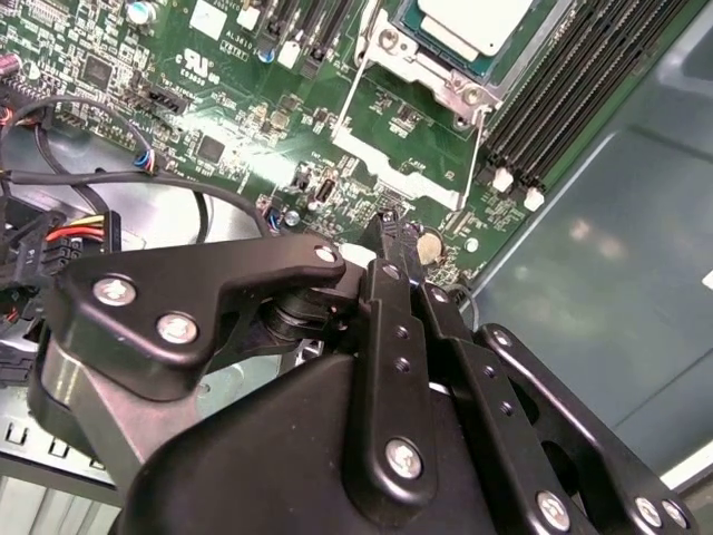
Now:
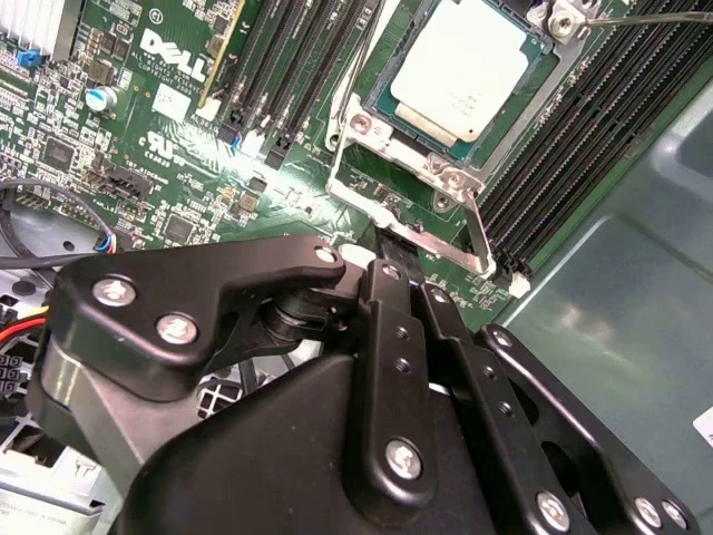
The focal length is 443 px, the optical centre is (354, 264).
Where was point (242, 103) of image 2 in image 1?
[277, 17]
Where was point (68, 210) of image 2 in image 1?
[104, 130]
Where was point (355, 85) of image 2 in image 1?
[384, 0]
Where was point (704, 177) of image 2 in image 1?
[709, 81]
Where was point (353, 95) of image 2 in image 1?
[381, 11]
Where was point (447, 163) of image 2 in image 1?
[467, 80]
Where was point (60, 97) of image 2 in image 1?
[101, 13]
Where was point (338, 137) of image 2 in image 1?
[364, 56]
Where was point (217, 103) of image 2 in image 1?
[256, 12]
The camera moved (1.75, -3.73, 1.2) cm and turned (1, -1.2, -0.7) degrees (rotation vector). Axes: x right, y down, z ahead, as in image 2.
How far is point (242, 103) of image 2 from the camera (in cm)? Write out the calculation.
In image 1: (277, 17)
Lens distortion: small
Corrected for the turn = (277, 17) rotated by (-1, 1.2, 0.7) degrees = (290, 27)
Parallax in y = 27 − 103 = -76 px
Pixels from centre = 27 − 264 = -237 px
Depth = (focal length × move down − pixels from centre × move ahead) / parallax = (443 × (-3.73) − (-237) × 1.2) / (-76) = (-1652.39 − (-284.4)) / (-76) = -1367.99 / (-76) = 18.0 cm
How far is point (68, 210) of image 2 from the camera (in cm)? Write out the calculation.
In image 1: (104, 130)
Lens distortion: small
Corrected for the turn = (104, 130) rotated by (-1, 1.2, 0.7) degrees = (119, 137)
Parallax in y = 137 − 210 = -73 px
Pixels from centre = 137 − 264 = -127 px
Depth = (focal length × move down − pixels from centre × move ahead) / parallax = (443 × (-3.73) − (-127) × 1.2) / (-73) = (-1652.39 − (-152.4)) / (-73) = -1499.99 / (-73) = 20.5 cm
